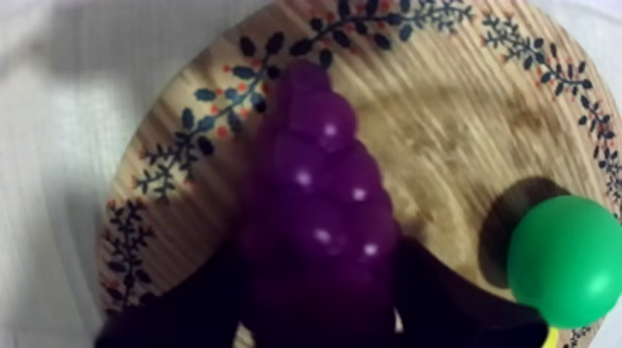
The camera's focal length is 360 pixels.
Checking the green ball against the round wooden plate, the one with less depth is the green ball.
